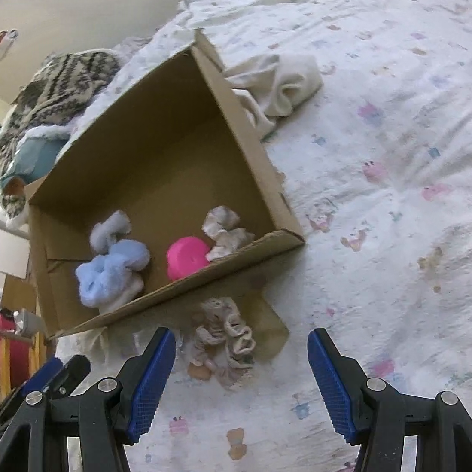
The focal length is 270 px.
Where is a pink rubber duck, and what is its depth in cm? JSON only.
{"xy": [185, 257], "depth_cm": 23.9}
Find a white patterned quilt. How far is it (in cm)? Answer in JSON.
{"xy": [437, 183], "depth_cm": 17.0}
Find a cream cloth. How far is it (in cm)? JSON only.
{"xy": [279, 84], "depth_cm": 23.5}
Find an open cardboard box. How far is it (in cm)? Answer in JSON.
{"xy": [227, 111], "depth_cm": 16.0}
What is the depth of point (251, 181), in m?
0.251
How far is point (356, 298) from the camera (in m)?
0.170
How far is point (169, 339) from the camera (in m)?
0.109
